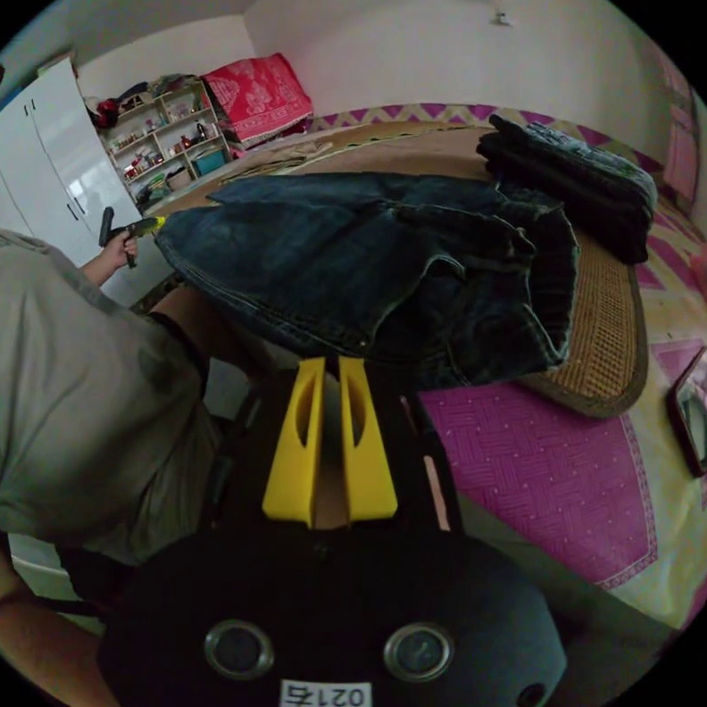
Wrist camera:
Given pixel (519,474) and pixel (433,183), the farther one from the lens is pixel (433,183).
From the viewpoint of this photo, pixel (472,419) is 16.8 cm away.
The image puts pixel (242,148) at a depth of 202.3 cm.
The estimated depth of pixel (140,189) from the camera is 176.0 cm.
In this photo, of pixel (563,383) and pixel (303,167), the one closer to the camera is pixel (563,383).
